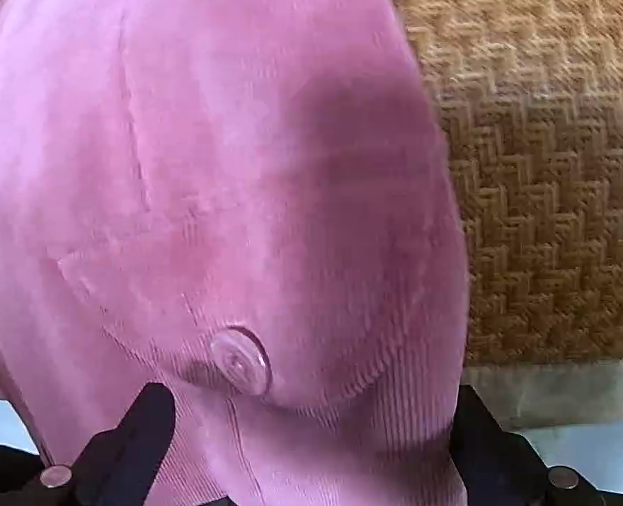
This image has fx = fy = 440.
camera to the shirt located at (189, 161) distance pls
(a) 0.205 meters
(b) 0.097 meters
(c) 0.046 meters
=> (b) 0.097 meters
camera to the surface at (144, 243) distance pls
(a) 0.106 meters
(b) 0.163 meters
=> (a) 0.106 meters
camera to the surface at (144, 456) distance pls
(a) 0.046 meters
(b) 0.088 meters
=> (b) 0.088 meters
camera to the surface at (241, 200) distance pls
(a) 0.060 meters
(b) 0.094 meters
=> (b) 0.094 meters
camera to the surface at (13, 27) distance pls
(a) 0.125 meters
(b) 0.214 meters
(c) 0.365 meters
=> (a) 0.125 meters
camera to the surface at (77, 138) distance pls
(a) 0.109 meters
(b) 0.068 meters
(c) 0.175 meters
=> (a) 0.109 meters
